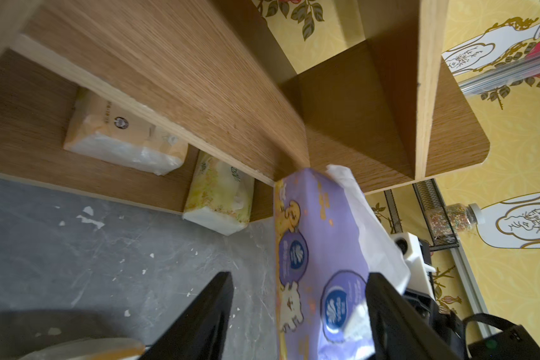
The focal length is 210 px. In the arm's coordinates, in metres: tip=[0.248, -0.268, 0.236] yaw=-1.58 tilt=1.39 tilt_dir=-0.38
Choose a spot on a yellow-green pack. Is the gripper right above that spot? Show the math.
Yellow-green pack: pixel (220, 196)
Where the gripper would land: (46, 316)
Gap right in the picture ~ 0.080 m
Gap up in the picture ~ 0.130 m
Picture right, in the arm's axes = (cos(yaw), sin(yaw)) = (cos(-1.58), sin(-1.58)) = (-0.009, -1.000)
Picture up, in the arm's axes = (-sin(yaw), cos(yaw)) = (1.000, -0.009)
Move = gap right * picture right + gap up * picture up = 0.080 * (-0.009, -1.000) + 0.130 * (1.000, -0.009) = (0.129, -0.081) m
Target = tip + move = (0.248, -0.268) + (0.129, -0.081) = (0.377, -0.349) m
Distance to move = sqrt(0.129**2 + (-0.081)**2) = 0.152 m
Lined up (within 0.02 m)? 0.152 >= 0.02, so no
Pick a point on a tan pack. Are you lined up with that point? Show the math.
Tan pack: pixel (121, 134)
Where the gripper would land: (46, 316)
Gap right in the picture ~ -0.047 m (measured in the arm's xy plane; from this camera angle, the point appears right of the landing spot)
Gap up in the picture ~ 0.127 m
Picture right, in the arm's axes = (cos(yaw), sin(yaw)) = (cos(-1.58), sin(-1.58)) = (-0.009, -1.000)
Picture up, in the arm's axes = (-sin(yaw), cos(yaw)) = (1.000, -0.009)
Move = gap right * picture right + gap up * picture up = -0.047 * (-0.009, -1.000) + 0.127 * (1.000, -0.009) = (0.127, 0.046) m
Target = tip + move = (0.248, -0.268) + (0.127, 0.046) = (0.375, -0.222) m
Distance to move = sqrt(0.127**2 + 0.046**2) = 0.135 m
Lined up (within 0.02 m)? 0.135 >= 0.02, so no
